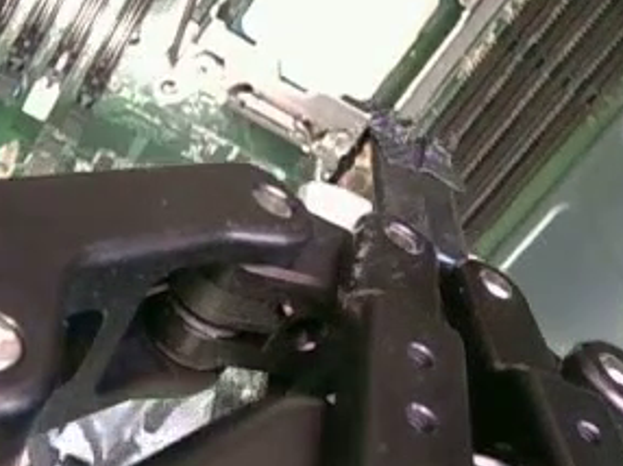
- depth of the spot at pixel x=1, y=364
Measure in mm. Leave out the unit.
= 69
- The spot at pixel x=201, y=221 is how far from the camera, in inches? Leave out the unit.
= 4.0
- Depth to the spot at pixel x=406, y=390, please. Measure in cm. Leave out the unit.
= 8.6
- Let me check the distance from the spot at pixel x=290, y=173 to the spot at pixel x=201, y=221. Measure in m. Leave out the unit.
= 0.167
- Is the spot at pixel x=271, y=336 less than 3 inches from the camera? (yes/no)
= No.
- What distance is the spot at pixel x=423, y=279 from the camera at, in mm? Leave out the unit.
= 119
